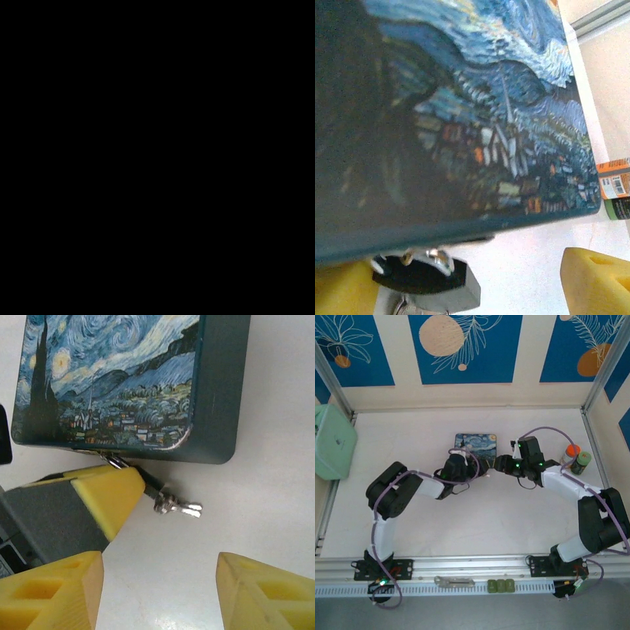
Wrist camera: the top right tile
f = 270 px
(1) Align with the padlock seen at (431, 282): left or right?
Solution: Left, that's it.
